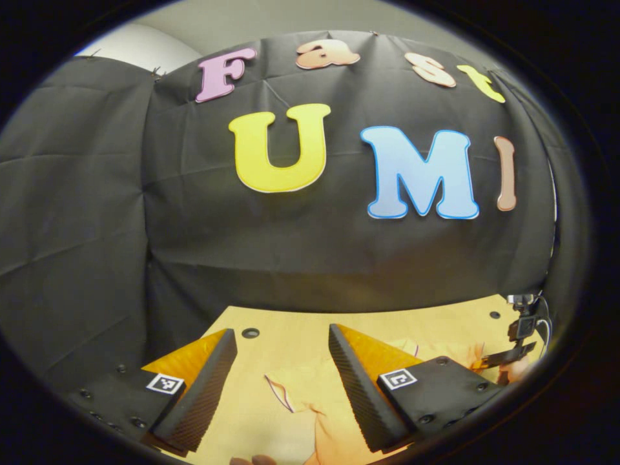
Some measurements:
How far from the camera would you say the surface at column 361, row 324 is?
0.627 m.

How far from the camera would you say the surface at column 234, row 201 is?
0.691 m.

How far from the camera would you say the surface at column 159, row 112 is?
0.693 m.

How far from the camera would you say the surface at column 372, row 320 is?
0.649 m.

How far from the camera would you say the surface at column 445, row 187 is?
0.577 m.

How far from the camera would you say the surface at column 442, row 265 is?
0.630 m.

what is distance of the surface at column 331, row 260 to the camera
0.672 m.

